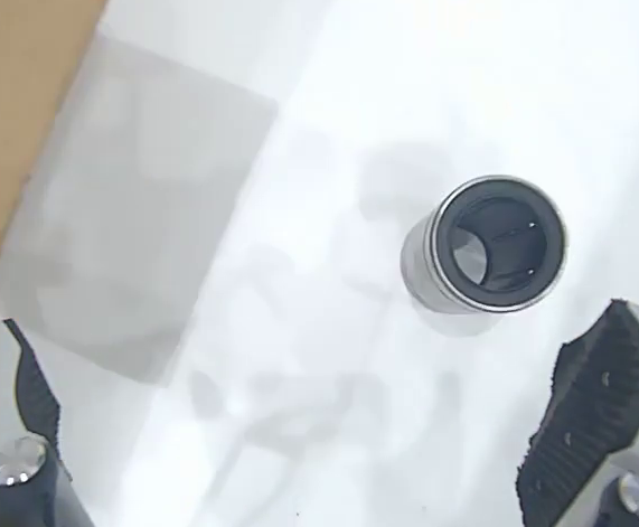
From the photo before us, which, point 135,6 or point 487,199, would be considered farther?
point 135,6

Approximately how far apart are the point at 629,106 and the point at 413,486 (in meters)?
0.219

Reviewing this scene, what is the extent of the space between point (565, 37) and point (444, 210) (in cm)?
14.5

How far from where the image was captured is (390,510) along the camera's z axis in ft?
0.833

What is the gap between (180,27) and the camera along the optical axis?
28.0 centimetres

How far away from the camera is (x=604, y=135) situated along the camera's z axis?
10.58 inches

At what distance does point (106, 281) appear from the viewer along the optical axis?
0.268 meters

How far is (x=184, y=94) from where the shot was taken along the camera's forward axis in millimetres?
277

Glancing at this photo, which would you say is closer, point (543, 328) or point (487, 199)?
point (487, 199)

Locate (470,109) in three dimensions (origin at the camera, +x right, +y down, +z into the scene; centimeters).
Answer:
(7.5, -7.6, 27.2)

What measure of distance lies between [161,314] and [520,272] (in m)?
0.170

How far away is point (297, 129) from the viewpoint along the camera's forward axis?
273mm

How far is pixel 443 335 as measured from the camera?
10.30 inches

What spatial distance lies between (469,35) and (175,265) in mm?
189

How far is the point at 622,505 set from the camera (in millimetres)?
65

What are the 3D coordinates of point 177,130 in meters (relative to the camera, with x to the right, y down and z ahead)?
(-0.074, -0.067, 0.275)

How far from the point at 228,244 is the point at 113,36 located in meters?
0.127

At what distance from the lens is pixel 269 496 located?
0.839 ft

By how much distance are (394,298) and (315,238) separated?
49 millimetres

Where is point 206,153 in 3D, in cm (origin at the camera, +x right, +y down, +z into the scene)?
(-5.8, -5.5, 27.3)

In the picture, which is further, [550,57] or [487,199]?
[550,57]
